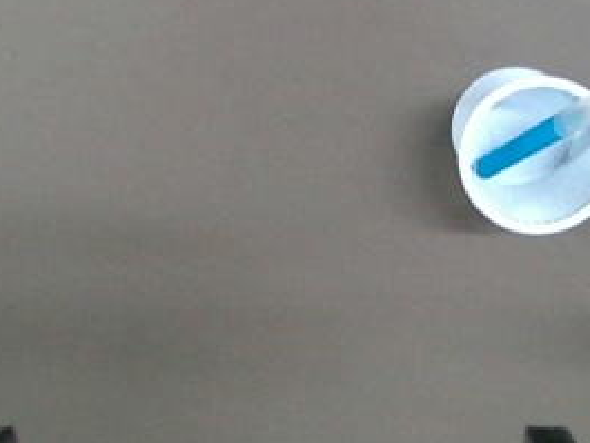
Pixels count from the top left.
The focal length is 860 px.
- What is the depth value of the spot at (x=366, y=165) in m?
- 0.58 meters
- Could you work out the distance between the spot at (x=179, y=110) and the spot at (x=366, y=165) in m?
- 0.13 meters
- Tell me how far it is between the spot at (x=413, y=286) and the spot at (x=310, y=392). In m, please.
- 0.11 meters
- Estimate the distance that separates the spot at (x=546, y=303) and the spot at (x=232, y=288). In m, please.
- 0.22 meters
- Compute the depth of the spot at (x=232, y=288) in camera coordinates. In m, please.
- 0.62 meters
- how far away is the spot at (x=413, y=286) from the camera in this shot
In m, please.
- 0.61 meters
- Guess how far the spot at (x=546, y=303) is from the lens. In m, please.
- 0.60 meters
